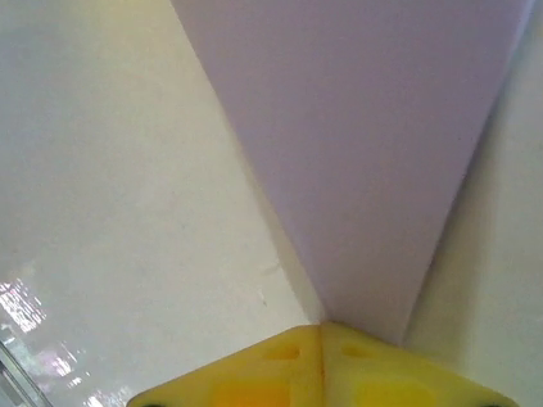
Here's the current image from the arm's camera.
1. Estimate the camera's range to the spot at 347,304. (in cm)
~8.8 centimetres.
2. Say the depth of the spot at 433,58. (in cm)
~5.8 centimetres.
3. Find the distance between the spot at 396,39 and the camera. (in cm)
~6.0 centimetres.
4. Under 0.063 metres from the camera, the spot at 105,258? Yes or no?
No.
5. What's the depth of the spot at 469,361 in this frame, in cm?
~7.4 centimetres.
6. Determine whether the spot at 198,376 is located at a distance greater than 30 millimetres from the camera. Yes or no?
Yes.
